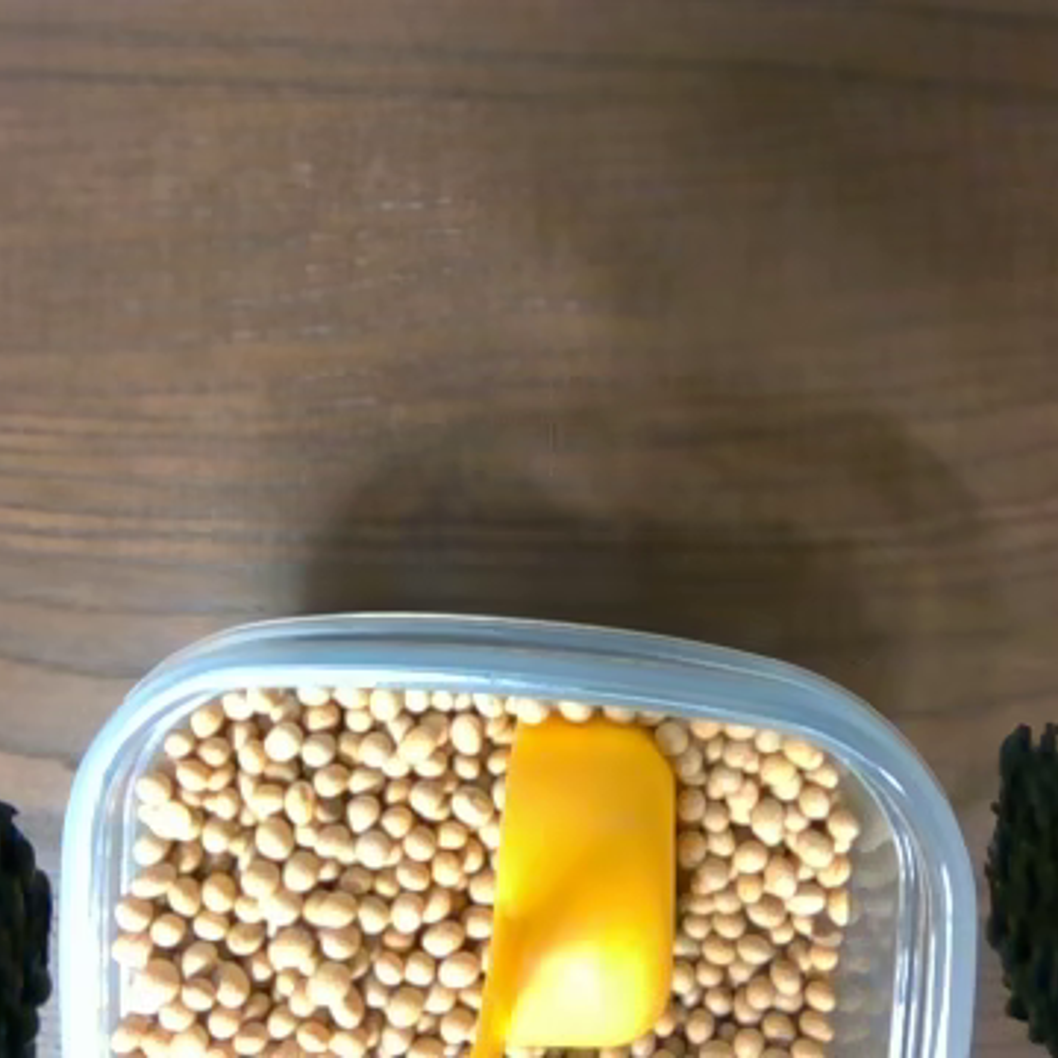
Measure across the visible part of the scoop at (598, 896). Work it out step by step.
Real size: about 3.2 cm
Edges: (498, 883), (673, 906)
Size in the image = sqrt((673 - 498)^2 + (906 - 883)^2) = 177 px
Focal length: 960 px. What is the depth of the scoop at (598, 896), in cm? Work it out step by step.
Distance = focal length * real size / size in the image = 960 * 3.2 / 177 = 17.4 cm
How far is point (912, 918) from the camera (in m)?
0.164
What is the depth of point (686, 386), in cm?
22.4
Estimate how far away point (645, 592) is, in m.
0.229
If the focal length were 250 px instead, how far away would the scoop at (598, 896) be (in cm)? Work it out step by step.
Distance = focal length * real size / size in the image = 250 * 3.2 / 177 = 4.5 cm
